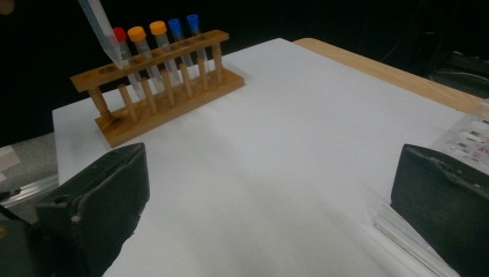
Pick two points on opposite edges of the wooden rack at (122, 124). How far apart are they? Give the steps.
Real size ≈ 21.5 cm
Opposite edges: (98, 109), (221, 51)
Size in pixels = sqrt((221 - 98)^2 + (109 - 51)^2) = 136 px
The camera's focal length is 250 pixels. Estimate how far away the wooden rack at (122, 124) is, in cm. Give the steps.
Depth = focal length * real size / size in pixels = 250 * 21.5 / 136 = 39.5 cm
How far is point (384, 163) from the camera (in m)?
0.290
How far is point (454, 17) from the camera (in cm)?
124.1
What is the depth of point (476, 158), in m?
0.194
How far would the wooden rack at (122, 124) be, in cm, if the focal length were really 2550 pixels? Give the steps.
Depth = focal length * real size / size in pixels = 2550 * 21.5 / 136 = 403.1 cm
